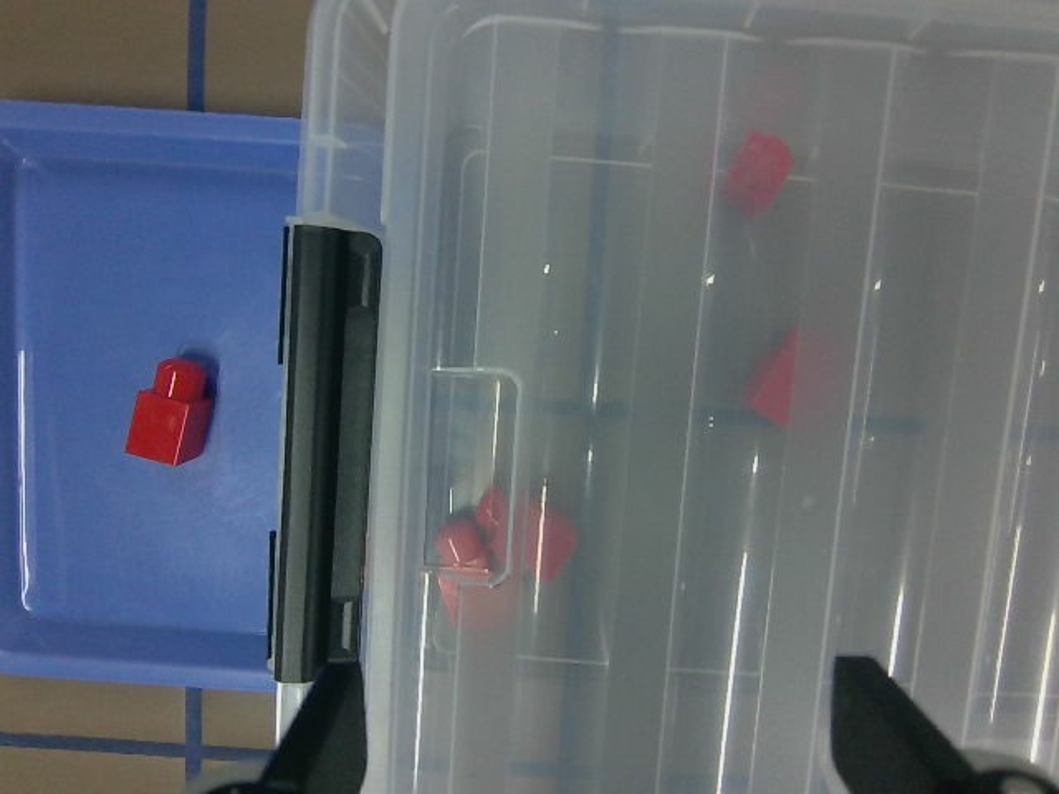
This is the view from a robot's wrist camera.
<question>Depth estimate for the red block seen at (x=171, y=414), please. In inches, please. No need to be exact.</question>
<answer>roughly 17 in</answer>
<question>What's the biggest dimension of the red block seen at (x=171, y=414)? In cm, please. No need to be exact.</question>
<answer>roughly 6 cm</answer>
